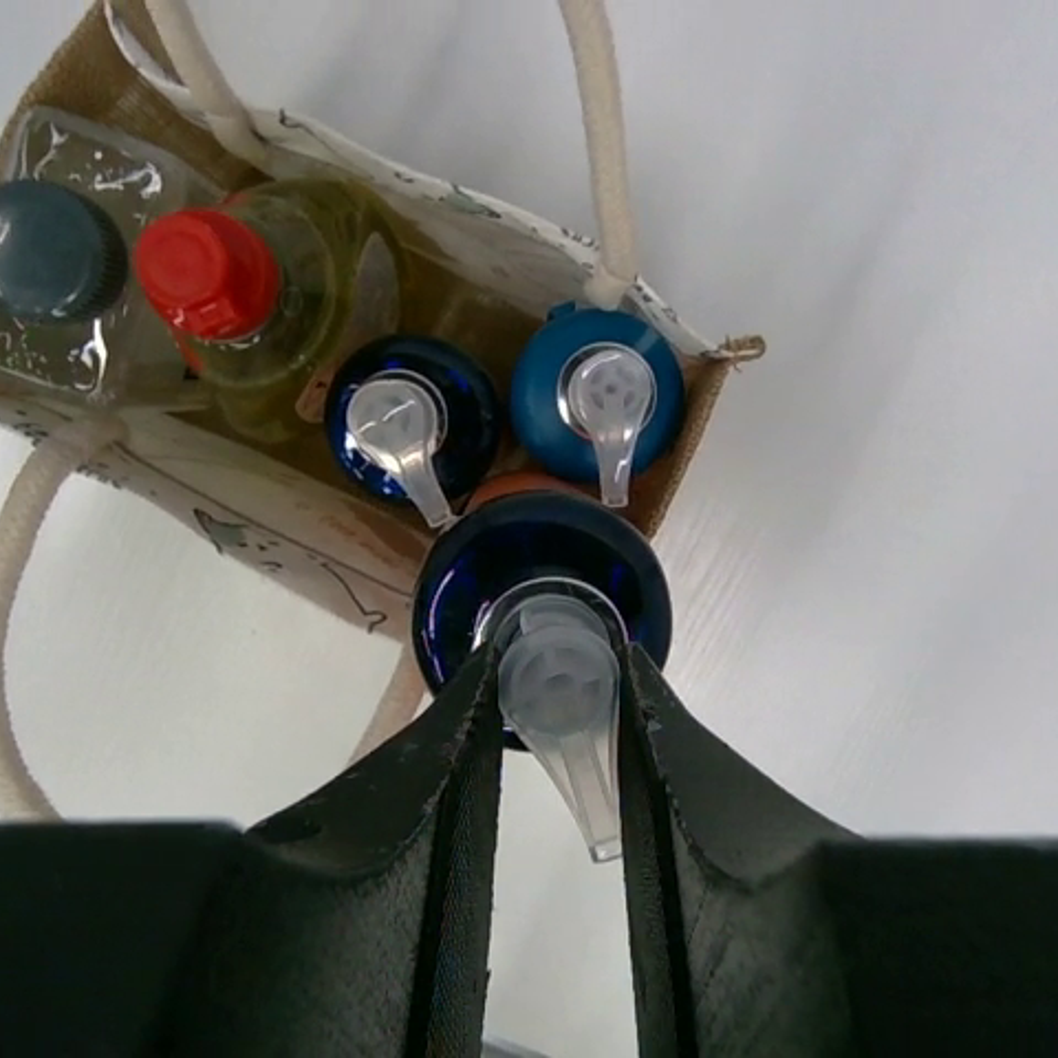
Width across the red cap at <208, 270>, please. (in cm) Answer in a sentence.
In reality, the red cap at <208, 270> is 3.1 cm wide.
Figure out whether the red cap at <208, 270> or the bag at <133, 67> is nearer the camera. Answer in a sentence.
Between the bag at <133, 67> and the red cap at <208, 270>, the one more in the foreground is the red cap.
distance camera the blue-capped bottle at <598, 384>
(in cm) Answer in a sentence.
The range from the camera to the blue-capped bottle at <598, 384> is 22.7 cm.
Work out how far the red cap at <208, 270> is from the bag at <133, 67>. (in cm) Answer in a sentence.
The distance from the red cap at <208, 270> to the bag at <133, 67> is 10.7 cm.
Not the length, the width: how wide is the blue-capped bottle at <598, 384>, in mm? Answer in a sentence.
For the blue-capped bottle at <598, 384>, the width is 53 mm.
